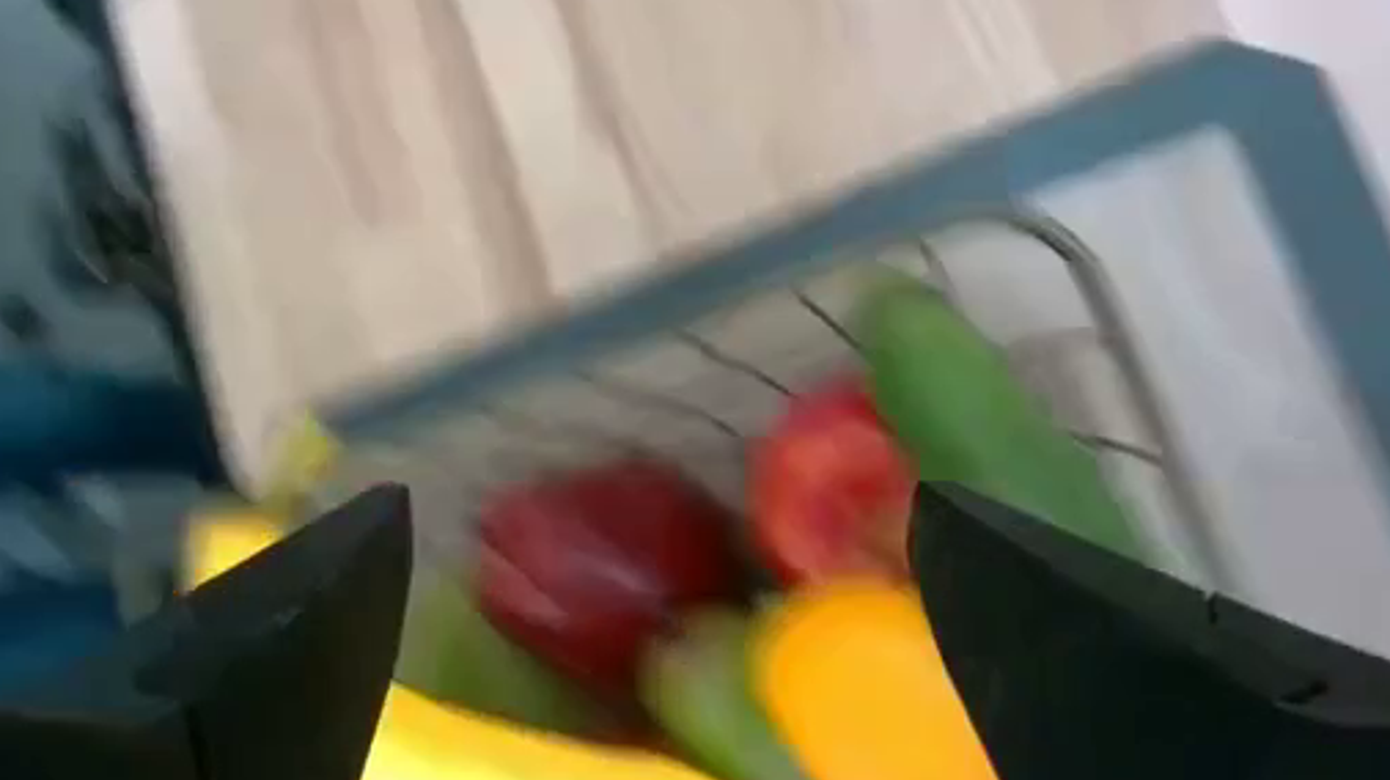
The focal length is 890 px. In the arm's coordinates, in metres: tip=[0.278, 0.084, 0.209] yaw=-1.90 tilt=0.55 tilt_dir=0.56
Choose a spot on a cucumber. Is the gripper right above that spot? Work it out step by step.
Cucumber: pixel (982, 416)
Spot straight below the gripper: (844, 423)
Gap right in the picture ≈ 0.035 m
Gap up in the picture ≈ 0.006 m
Picture right, in the arm's axes = (cos(yaw), sin(yaw)) = (cos(-1.90), sin(-1.90)) = (-0.323, -0.946)
Picture up, in the arm's axes = (-sin(yaw), cos(yaw)) = (0.946, -0.323)
Move = gap right × picture right + gap up × picture up = 0.035 × (-0.323, -0.946) + 0.006 × (0.946, -0.323) = (-0.006, -0.035) m
New position = tip + move = (0.278, 0.084) + (-0.006, -0.035) = (0.272, 0.049) m
Length of the move = √((-0.006)² + (-0.035)²) = 0.036 m
Lined up (within 0.02 m)? 0.036 ≥ 0.02, so no
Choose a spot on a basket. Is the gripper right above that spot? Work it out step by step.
Basket: pixel (734, 388)
Spot straight below the gripper: (844, 423)
Gap right in the picture ≈ -0.048 m
Gap up in the picture ≈ 0.006 m
Picture right, in the arm's axes = (cos(yaw), sin(yaw)) = (cos(-1.90), sin(-1.90)) = (-0.323, -0.946)
Picture up, in the arm's axes = (-sin(yaw), cos(yaw)) = (0.946, -0.323)
Move = gap right × picture right + gap up × picture up = -0.048 × (-0.323, -0.946) + 0.006 × (0.946, -0.323) = (0.021, 0.043) m
New position = tip + move = (0.278, 0.084) + (0.021, 0.043) = (0.299, 0.127) m
Length of the move = √(0.021² + 0.043²) = 0.048 m
Lined up (within 0.02 m)? 0.048 ≥ 0.02, so no
